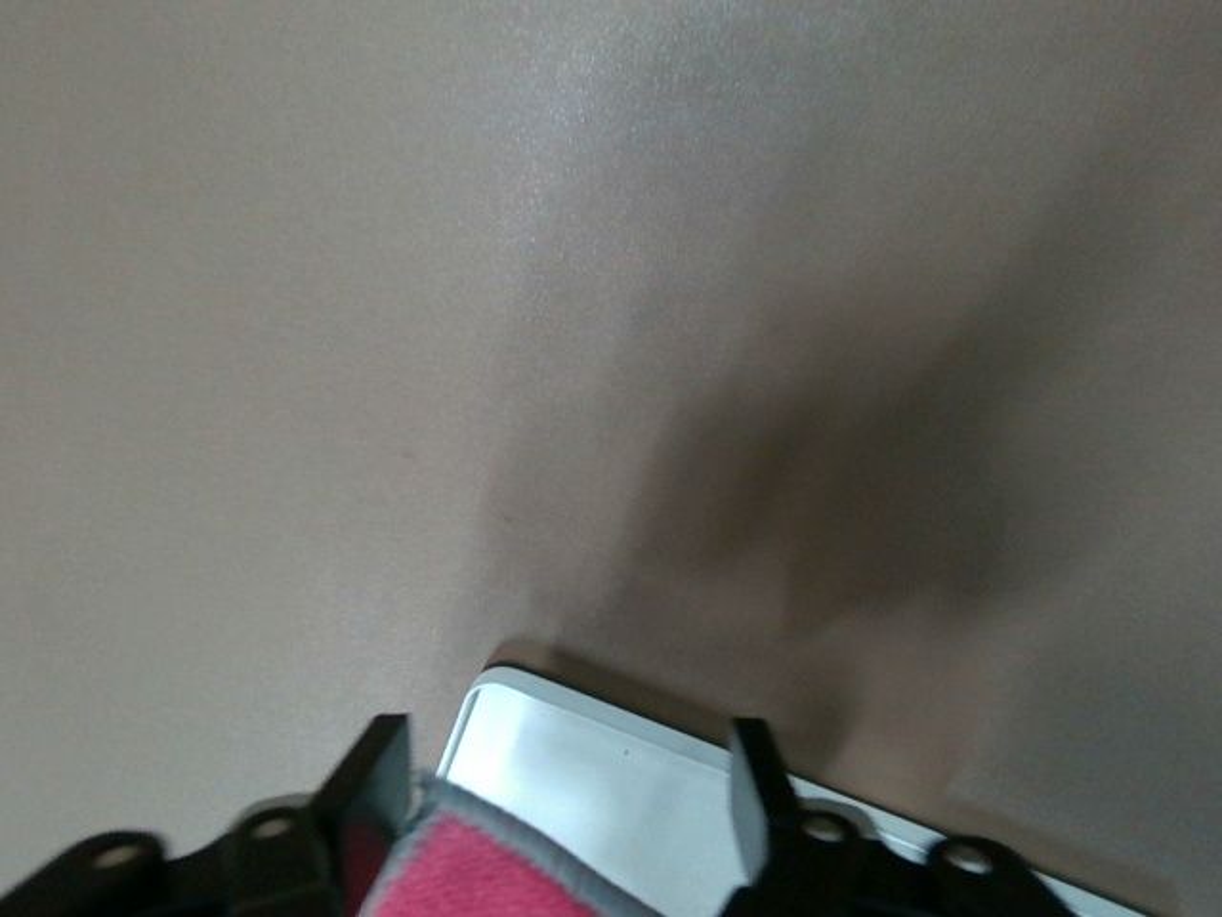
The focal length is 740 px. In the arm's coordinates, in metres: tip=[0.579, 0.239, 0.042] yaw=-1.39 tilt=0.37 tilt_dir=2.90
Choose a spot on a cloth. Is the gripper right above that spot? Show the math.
Cloth: pixel (476, 872)
Going straight down, the gripper lands at: (570, 746)
Gap right in the image ≈ -0.009 m
Gap up in the image ≈ 0.004 m
Image right, in the arm's axes = (cos(yaw), sin(yaw)) = (cos(-1.39), sin(-1.39)) = (0.180, -0.984)
Image up, in the arm's axes = (-sin(yaw), cos(yaw)) = (0.984, 0.180)
Move = gap right * image right + gap up * image up = -0.009 * (0.180, -0.984) + 0.004 * (0.984, 0.180) = (0.002, 0.010) m
New position = tip + move = (0.579, 0.239) + (0.002, 0.010) = (0.581, 0.249) m
Distance to move = sqrt(0.002^2 + 0.010^2) = 0.010 m
Lined up (within 0.02 m)? 0.010 < 0.02, so yes
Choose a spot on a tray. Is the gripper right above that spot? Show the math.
Tray: pixel (611, 767)
Going straight down, the gripper lands at: (570, 746)
Gap right in the image ≈ 0.002 m
Gap up in the image ≈ -0.051 m
Image right, in the arm's axes = (cos(yaw), sin(yaw)) = (cos(-1.39), sin(-1.39)) = (0.180, -0.984)
Image up, in the arm's axes = (-sin(yaw), cos(yaw)) = (0.984, 0.180)
Move = gap right * image right + gap up * image up = 0.002 * (0.180, -0.984) + (-0.051) * (0.984, 0.180) = (-0.050, -0.011) m
New position = tip + move = (0.579, 0.239) + (-0.050, -0.011) = (0.529, 0.228) m
Distance to move = sqrt((-0.050)^2 + (-0.011)^2) = 0.051 m
Lined up (within 0.02 m)? 0.051 >= 0.02, so no
